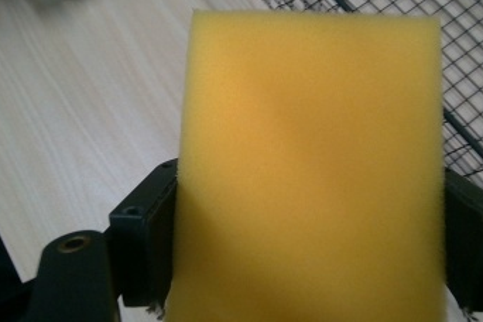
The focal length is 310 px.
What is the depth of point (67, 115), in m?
0.23
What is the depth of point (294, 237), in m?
0.07
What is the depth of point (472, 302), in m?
0.07
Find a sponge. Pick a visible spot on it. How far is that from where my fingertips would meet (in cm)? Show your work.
Where the fingertips would meet: pixel (293, 170), depth ≈ 11.2 cm
Sponge: pixel (309, 167), depth ≈ 6.9 cm
Forward = object depth - fingertip depth = 6.9 - 11.2 = -4.3 cm
Right of the fingertips ≈ 0.0 cm
Down from the fingertips ≈ -0.3 cm
Total distance = sqrt(forward^2 + right^2 + down^2) = sqrt((-4.3)^2 + 0.0^2 + (-0.3)^2) = 4.3 cm
